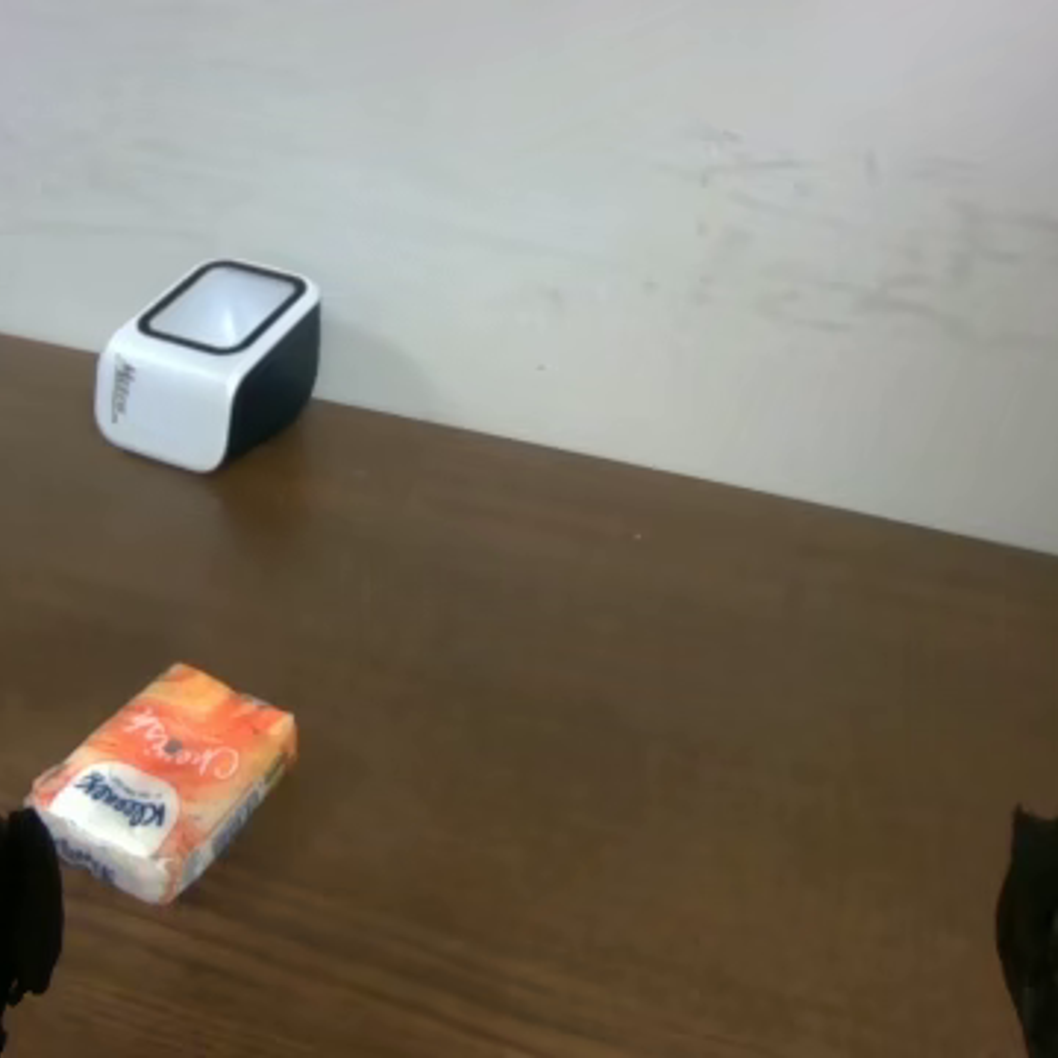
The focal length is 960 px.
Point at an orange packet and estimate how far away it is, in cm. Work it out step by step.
Location: (148, 797)
Endpoints: (79, 865), (248, 696)
Size in the image = √((248 - 79)² + (865 - 696)²) = 239 px
Real size ≈ 7.5 cm
Distance = focal length · real size / size in the image = 960 · 7.5 / 239 = 30.1 cm
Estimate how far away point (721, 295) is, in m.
0.578
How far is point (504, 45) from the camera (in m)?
0.539
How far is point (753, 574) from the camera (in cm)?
52.7
